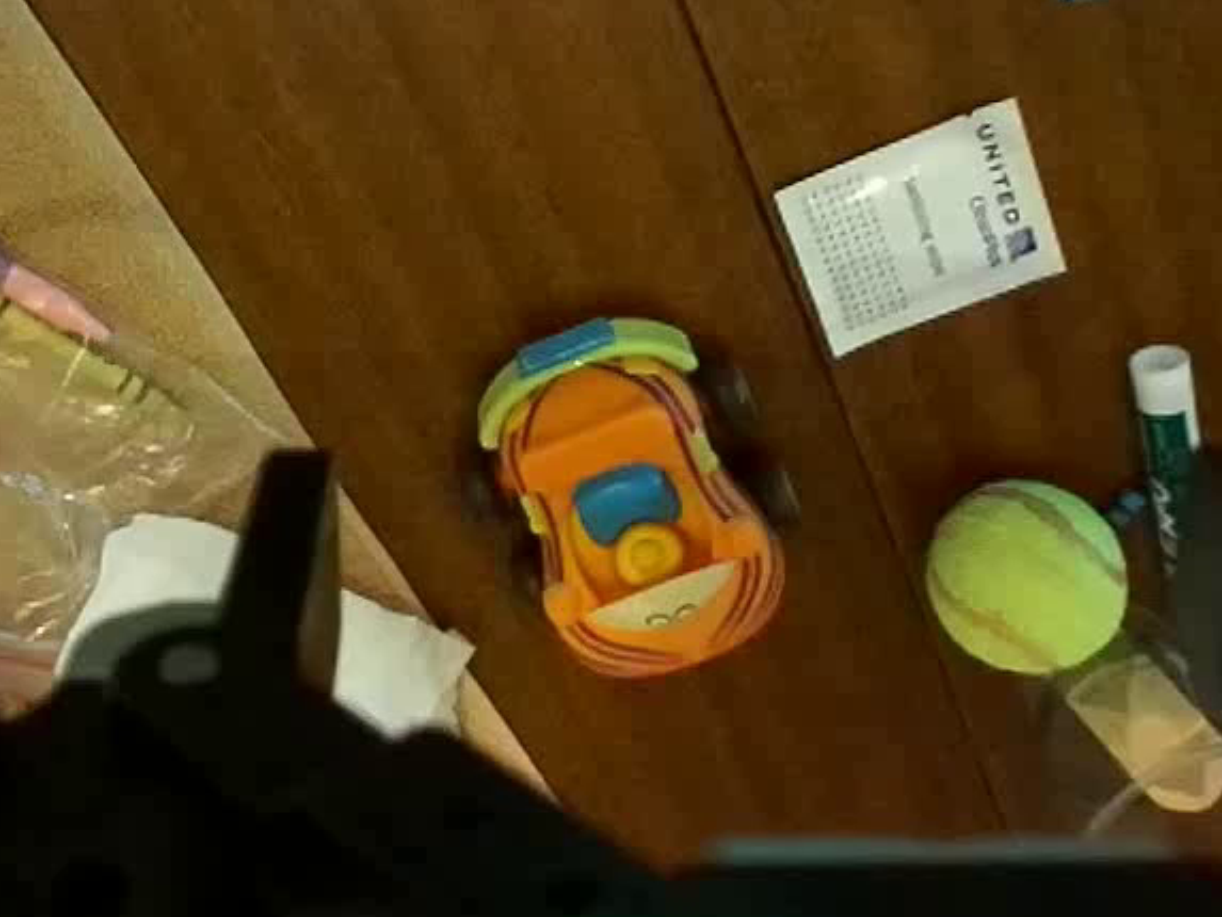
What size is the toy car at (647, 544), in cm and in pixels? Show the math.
Actual span ≈ 11.6 cm
Edge pixels: (555, 336), (699, 661)
Span in the image = √((699 - 555)² + (661 - 336)²) = 355 px
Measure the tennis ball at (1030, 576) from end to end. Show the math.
Actual span ≈ 6.1 cm
Edge pixels: (926, 576), (1124, 576)
Span in the image = 1124 - 926 = 198 px
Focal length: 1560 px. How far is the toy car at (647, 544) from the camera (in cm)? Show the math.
Depth = focal length · actual span / span in the image = 1560 · 11.6 / 355 = 51.0 cm
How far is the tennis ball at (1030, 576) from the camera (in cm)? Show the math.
Depth = focal length · actual span / span in the image = 1560 · 6.1 / 198 = 48.1 cm
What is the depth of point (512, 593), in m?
0.558
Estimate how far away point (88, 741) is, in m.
0.114
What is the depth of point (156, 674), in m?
0.114
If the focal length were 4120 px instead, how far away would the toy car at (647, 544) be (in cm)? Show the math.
Depth = focal length · actual span / span in the image = 4120 · 11.6 / 355 = 134.6 cm
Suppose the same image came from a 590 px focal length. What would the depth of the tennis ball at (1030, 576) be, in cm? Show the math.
Depth = focal length · actual span / span in the image = 590 · 6.1 / 198 = 18.2 cm
